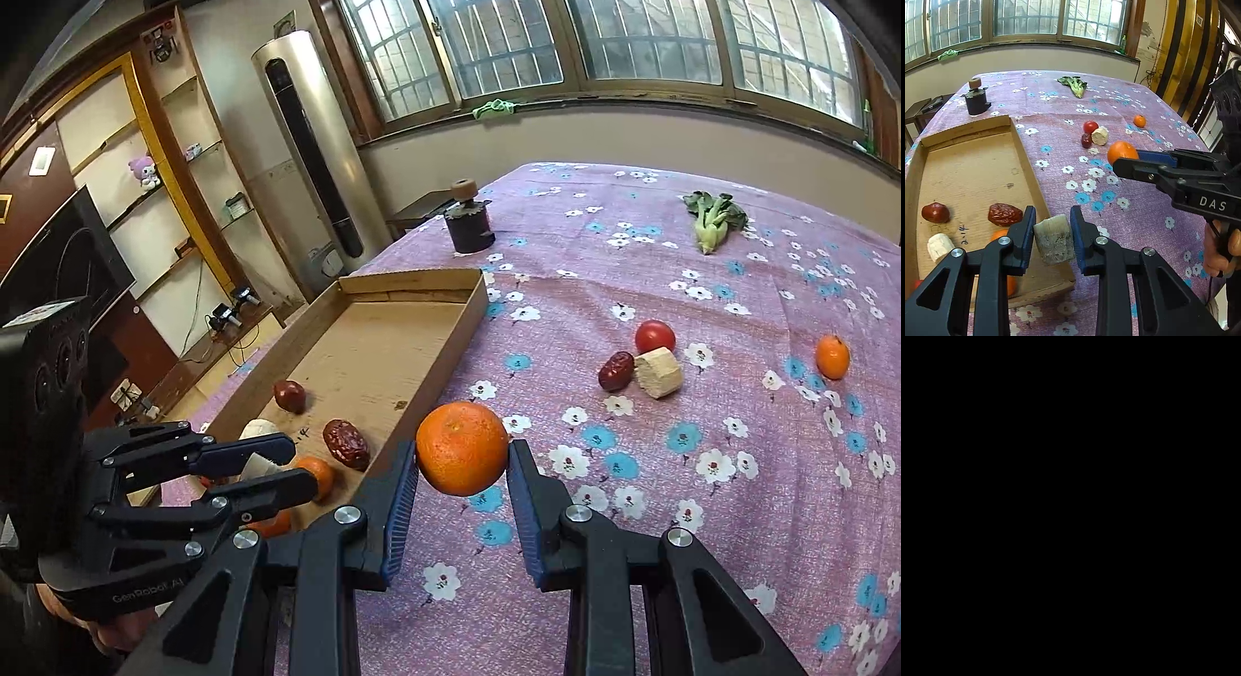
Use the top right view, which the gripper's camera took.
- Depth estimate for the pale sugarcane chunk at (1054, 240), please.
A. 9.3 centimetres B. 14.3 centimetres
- A.
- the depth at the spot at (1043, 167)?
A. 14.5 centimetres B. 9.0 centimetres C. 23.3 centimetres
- C.
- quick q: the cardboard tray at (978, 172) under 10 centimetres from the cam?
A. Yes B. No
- B.
